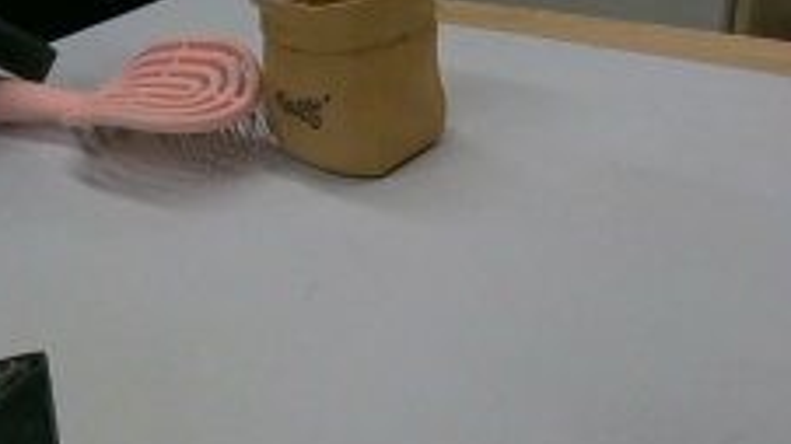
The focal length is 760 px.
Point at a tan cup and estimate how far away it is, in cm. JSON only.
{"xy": [351, 82], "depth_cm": 31.2}
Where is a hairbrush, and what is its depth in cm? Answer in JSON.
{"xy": [176, 110], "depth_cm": 35.9}
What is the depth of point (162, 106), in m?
0.366
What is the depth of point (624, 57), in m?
0.405
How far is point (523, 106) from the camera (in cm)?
37.8
